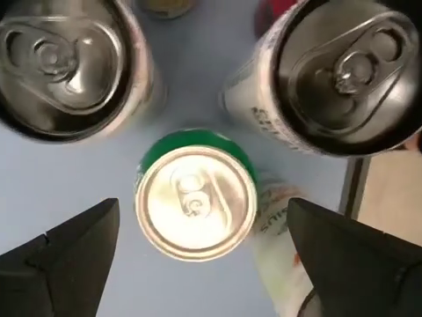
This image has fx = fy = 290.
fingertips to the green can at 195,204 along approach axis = 0.5 inches.
